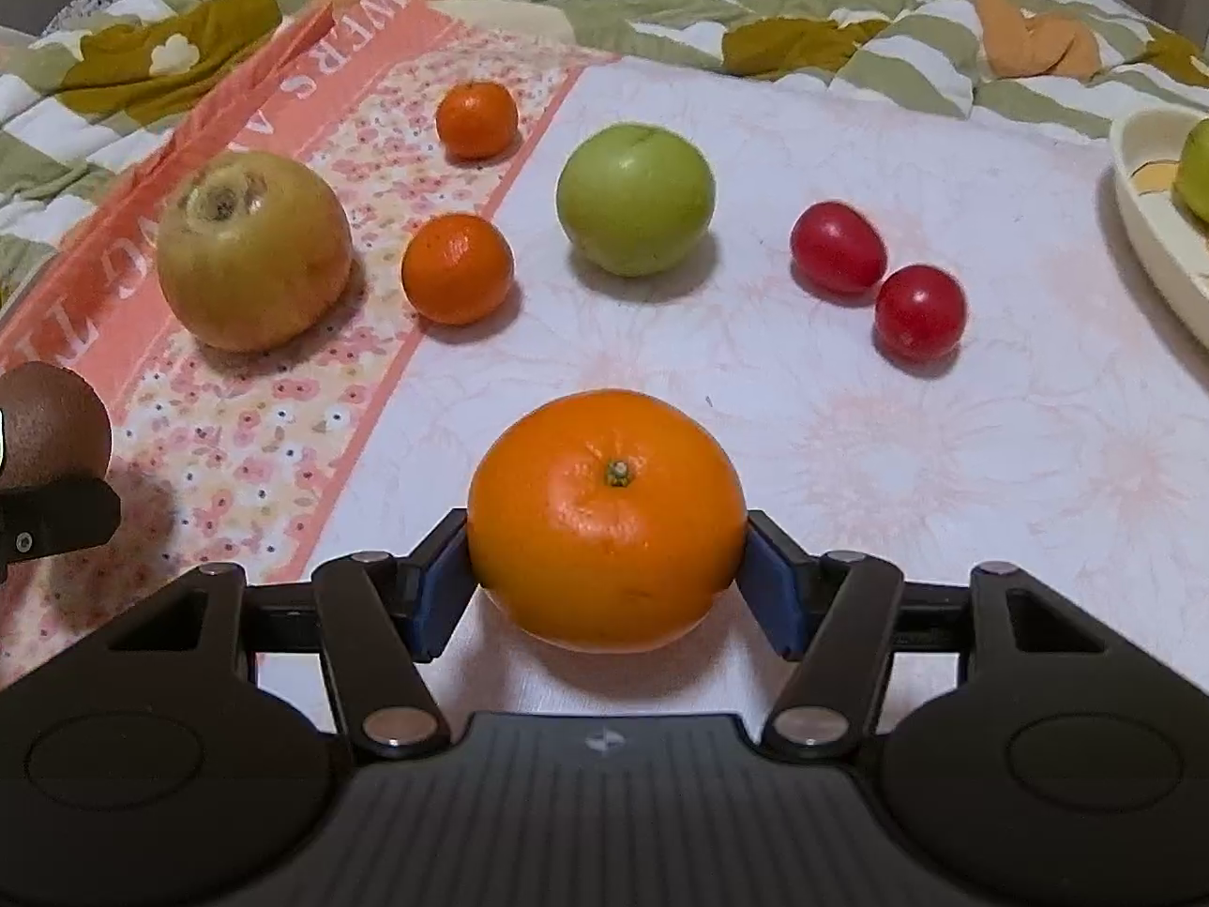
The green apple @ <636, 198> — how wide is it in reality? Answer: I'd estimate 5.1 cm.
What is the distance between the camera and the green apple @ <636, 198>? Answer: Close to 21.5 cm.
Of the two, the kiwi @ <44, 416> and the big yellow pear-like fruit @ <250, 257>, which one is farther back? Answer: The more distant is the big yellow pear-like fruit.
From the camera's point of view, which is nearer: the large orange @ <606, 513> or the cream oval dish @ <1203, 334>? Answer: I'd say the large orange.
